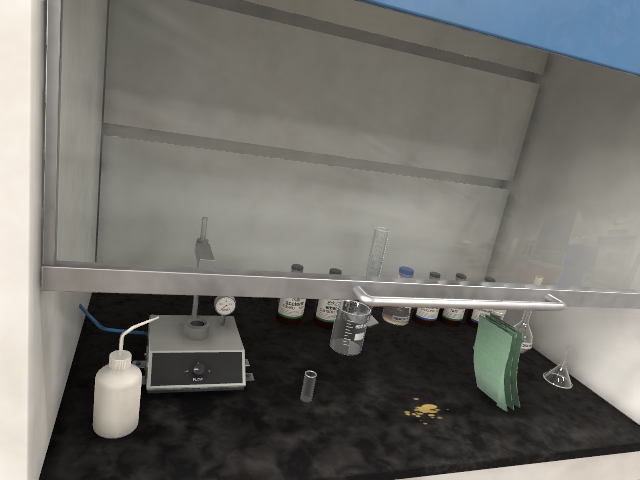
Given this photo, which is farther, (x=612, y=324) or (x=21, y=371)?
(x=612, y=324)

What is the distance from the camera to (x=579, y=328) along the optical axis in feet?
4.460

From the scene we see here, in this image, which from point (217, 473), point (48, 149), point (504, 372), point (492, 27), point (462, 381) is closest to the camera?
point (48, 149)

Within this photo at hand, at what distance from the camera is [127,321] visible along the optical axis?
4.050 feet

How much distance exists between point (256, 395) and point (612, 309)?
0.955 m

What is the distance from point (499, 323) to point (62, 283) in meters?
0.952

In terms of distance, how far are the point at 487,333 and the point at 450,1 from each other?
79.3cm

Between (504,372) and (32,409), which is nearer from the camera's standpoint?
(32,409)

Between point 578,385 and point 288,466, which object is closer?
point 288,466

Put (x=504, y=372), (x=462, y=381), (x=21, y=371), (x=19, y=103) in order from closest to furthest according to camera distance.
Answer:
1. (x=19, y=103)
2. (x=21, y=371)
3. (x=504, y=372)
4. (x=462, y=381)

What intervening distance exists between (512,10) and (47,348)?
0.833m

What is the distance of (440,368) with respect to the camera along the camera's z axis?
50.60 inches

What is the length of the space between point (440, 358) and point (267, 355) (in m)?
0.493

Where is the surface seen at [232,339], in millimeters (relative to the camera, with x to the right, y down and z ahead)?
(-199, 226, 1089)

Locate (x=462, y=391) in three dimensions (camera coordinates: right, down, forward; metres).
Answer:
(0.355, 0.377, 1.192)

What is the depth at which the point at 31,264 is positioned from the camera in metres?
0.580

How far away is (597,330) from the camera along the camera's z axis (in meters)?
1.306

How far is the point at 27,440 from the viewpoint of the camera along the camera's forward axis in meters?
0.647

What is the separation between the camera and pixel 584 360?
52.64 inches

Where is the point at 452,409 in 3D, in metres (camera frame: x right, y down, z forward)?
(0.307, 0.392, 1.108)

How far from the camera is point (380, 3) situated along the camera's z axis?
0.611 metres

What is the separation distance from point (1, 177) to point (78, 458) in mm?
493

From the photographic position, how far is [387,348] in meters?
1.342
